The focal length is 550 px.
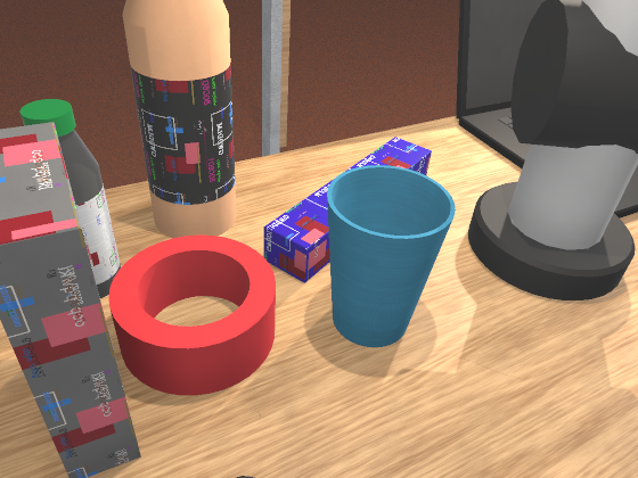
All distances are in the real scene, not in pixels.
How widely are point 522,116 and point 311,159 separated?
251 mm

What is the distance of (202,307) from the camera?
1.403 feet

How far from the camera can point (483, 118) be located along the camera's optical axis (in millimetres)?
701

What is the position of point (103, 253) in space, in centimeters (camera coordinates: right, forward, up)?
(-16.1, 40.9, -1.1)

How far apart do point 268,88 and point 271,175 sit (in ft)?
3.768

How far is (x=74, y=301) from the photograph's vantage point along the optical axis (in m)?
0.240

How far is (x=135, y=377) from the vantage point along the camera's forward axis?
0.374m

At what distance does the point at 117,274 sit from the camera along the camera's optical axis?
1.253 feet

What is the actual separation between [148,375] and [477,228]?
30.1 cm

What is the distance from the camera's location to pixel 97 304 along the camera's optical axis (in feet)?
0.809

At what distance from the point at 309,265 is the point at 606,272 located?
24.3cm

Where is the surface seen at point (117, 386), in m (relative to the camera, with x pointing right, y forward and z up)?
(-0.104, 0.284, -0.076)

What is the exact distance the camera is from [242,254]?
40.7cm

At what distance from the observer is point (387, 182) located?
0.396 meters

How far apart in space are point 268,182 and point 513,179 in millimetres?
274

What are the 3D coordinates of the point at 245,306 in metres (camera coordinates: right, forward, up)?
(-0.049, 0.366, -0.045)

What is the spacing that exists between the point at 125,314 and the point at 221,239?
9.6 cm

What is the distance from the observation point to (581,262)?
1.465 feet

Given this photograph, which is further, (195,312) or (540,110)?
(195,312)
